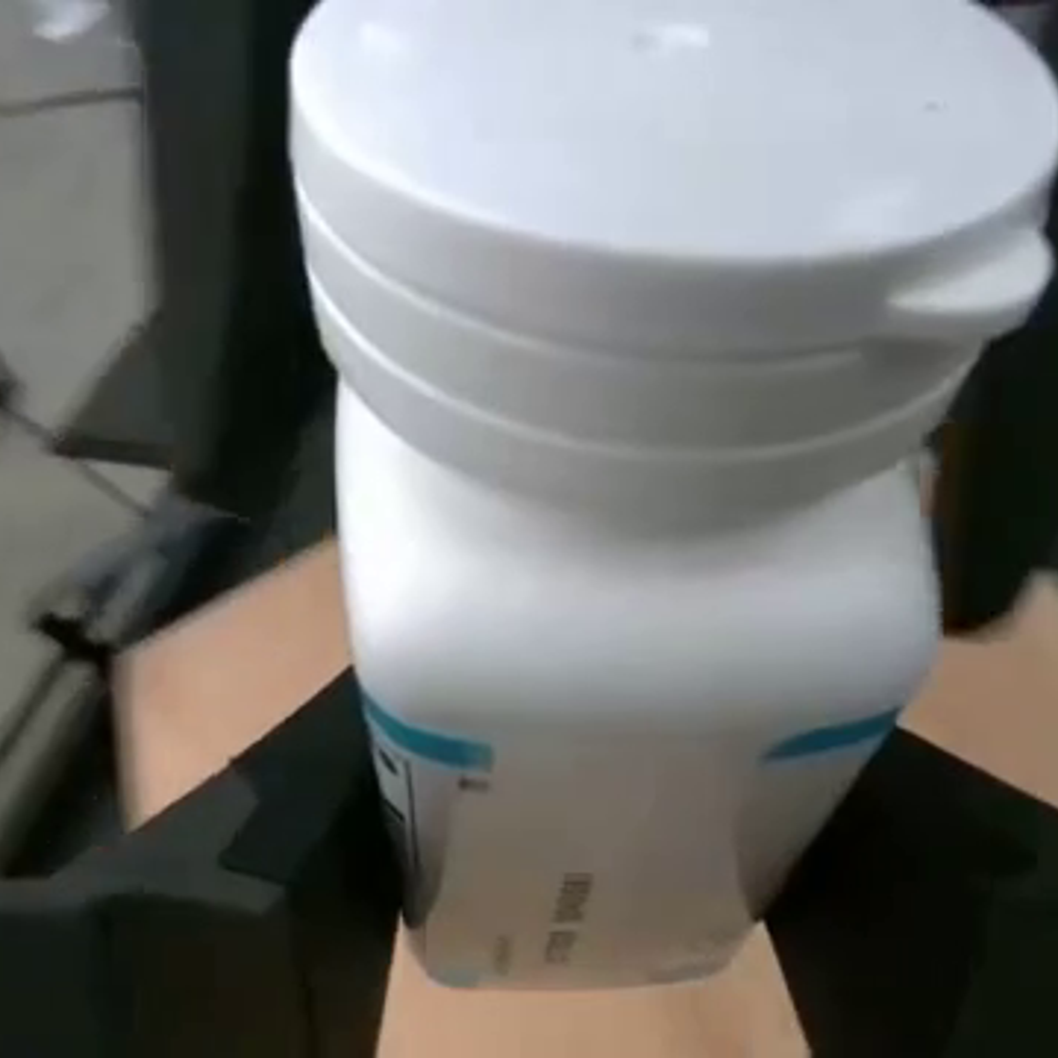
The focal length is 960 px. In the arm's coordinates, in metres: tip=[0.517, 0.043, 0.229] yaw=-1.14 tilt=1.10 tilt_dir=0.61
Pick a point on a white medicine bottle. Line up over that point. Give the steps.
White medicine bottle: at (636, 559)
Spot straight below the gripper: below the picture
Error right in the picture ~ 0.017 m
Error up in the picture ~ -0.024 m (measured parallel to the ground, though from here the point appears above the landing spot)
Picture right, in the arm's axes = (cos(yaw), sin(yaw)) = (cos(-1.14), sin(-1.14)) = (0.418, -0.909)
Picture up, in the arm's axes = (-sin(yaw), cos(yaw)) = (0.909, 0.418)
Move = error right * picture right + error up * picture up = 0.017 * (0.418, -0.909) + (-0.024) * (0.909, 0.418) = (-0.015, -0.025) m
Target = tip + move = (0.517, 0.043) + (-0.015, -0.025) = (0.502, 0.018) m
Distance to move = sqrt((-0.015)**2 + (-0.025)**2) = 0.029 m
Lined up before the move (within 0.02 m)? 0.029 >= 0.02, so no
